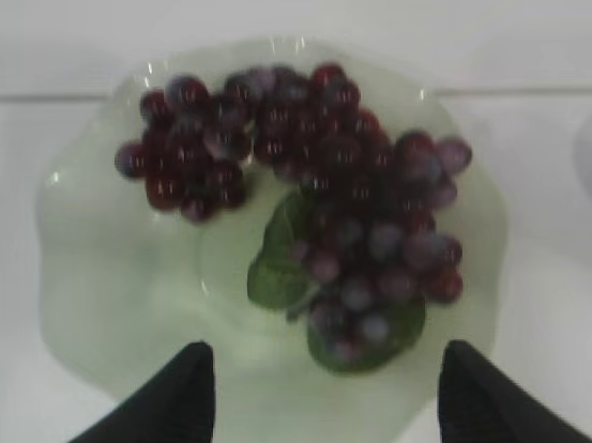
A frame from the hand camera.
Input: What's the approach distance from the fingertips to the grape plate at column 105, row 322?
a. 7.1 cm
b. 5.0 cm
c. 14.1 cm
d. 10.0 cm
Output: c
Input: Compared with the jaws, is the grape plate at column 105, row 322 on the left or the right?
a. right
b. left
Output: b
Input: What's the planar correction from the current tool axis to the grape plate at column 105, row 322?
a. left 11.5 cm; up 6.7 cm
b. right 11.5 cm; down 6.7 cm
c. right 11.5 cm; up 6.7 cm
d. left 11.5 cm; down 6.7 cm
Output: d
